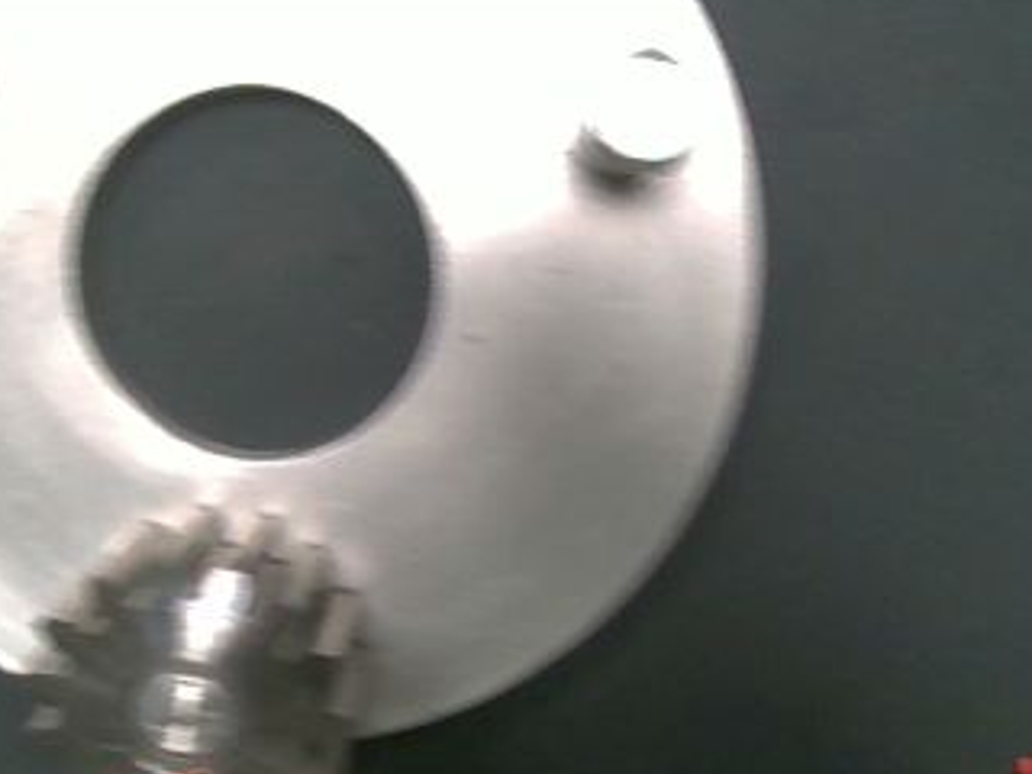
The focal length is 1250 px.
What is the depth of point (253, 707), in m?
0.15
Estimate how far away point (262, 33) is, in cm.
15.9
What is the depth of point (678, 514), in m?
0.18
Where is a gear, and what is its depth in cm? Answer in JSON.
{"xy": [208, 653], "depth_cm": 15.2}
